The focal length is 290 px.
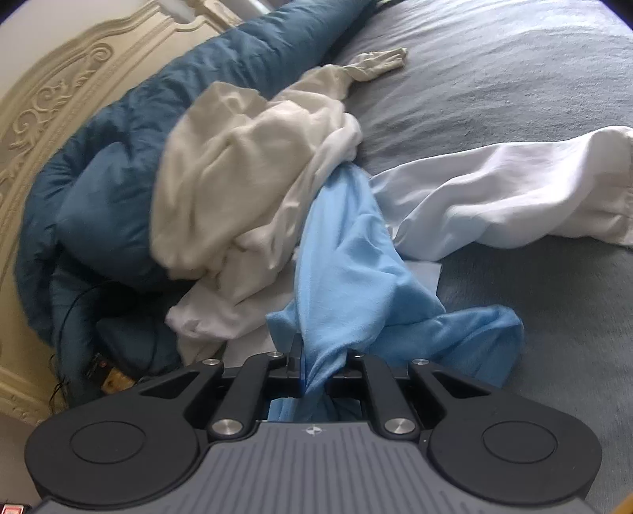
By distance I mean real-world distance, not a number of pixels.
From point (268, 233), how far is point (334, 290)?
190 mm

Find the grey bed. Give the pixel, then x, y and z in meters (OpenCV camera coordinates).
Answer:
(514,79), at (0.226, -0.222, 0.226)

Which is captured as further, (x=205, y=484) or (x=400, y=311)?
(x=400, y=311)

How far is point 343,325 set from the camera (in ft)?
0.428

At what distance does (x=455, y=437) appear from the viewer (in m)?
0.052

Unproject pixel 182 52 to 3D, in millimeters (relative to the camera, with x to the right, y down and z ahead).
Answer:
(-529, -884, 852)

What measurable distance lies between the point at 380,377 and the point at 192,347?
376 mm

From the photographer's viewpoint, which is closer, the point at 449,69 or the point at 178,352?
the point at 449,69

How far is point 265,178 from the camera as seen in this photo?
1.122 ft

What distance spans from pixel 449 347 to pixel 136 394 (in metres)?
0.149

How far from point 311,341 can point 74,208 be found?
0.539m

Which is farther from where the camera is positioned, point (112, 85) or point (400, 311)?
point (112, 85)

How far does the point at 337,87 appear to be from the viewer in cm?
44.4

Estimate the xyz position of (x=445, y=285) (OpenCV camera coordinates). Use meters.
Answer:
(0.099, 0.008, 0.214)

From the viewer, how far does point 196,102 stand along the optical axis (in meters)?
0.446

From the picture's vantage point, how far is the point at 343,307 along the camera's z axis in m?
0.138

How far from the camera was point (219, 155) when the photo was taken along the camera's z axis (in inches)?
15.20

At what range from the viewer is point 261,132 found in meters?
0.351

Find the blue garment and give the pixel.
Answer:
(348, 277)
